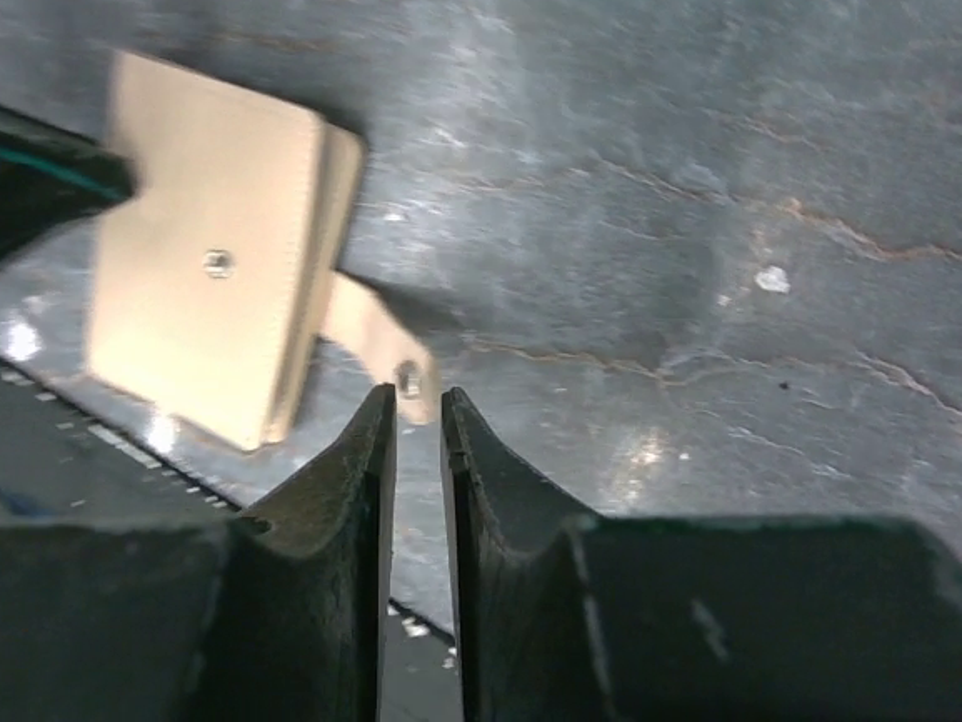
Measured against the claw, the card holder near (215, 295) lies left.
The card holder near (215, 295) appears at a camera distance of 19.7 cm.
